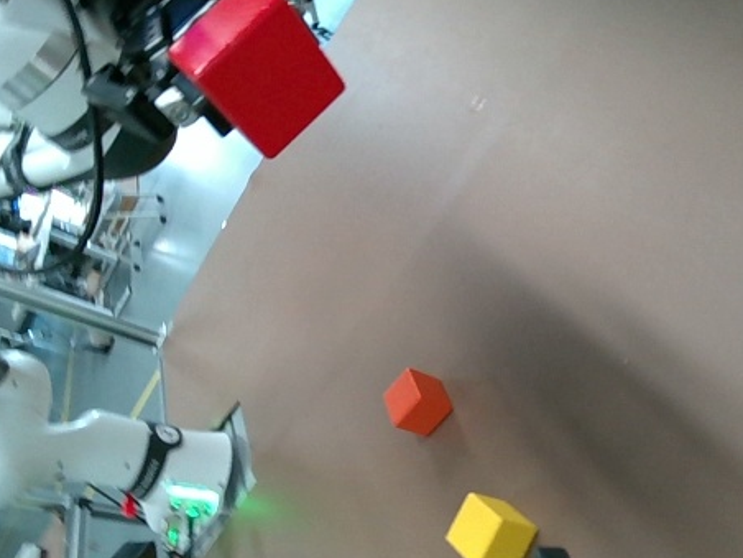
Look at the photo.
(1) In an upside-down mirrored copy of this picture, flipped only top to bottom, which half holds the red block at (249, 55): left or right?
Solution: left
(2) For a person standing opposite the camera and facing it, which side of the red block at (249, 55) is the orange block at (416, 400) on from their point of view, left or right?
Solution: left
